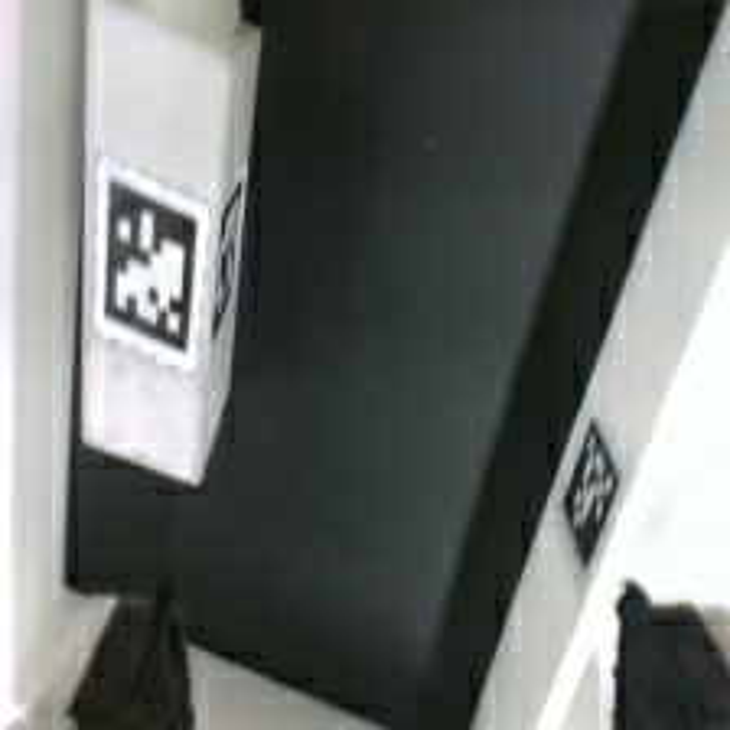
From the lens, the point at 523,167 is about 5.6 inches away.
As the crow flies, the point at 151,464 to the point at 47,395 is 1.6 inches.
Of the two, the point at 47,395 and the point at 366,607, the one nearest the camera is the point at 47,395.
The distance from the camera to the point at 193,307 is 4.8 inches.
The scene depth at the point at 151,464 is 5.2 inches.
The distance from the camera to the point at 558,138 is 5.5 inches.
The range from the camera to the point at 630,350 is 5.6 inches.
The point at 630,350 and the point at 366,607 are 3.8 inches apart.
